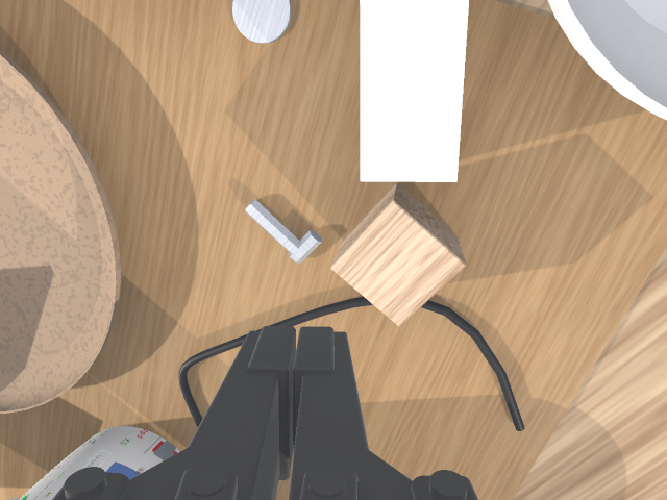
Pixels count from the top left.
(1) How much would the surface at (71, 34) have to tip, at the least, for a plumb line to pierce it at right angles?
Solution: 0 deg
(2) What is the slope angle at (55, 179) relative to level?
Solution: 0 deg
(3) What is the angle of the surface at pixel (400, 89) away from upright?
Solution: 90 deg
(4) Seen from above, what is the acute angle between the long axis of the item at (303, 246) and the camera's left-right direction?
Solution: 43 deg
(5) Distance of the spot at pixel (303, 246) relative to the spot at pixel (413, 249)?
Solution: 5.7cm
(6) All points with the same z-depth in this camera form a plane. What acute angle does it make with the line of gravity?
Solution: 69 deg
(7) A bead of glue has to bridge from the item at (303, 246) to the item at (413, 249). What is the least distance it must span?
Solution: 0.9cm
